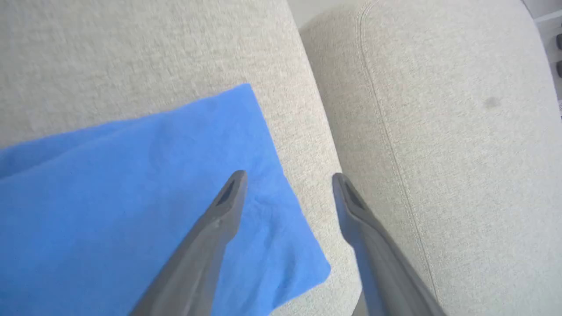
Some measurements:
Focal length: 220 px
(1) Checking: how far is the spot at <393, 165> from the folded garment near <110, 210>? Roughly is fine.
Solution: 29 cm
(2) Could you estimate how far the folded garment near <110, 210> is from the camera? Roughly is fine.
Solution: 12 cm
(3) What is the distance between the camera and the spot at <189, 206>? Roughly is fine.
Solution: 14 cm
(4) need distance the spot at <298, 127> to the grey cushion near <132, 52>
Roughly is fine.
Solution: 14 cm
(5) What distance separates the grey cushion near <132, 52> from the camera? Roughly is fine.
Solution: 13 cm
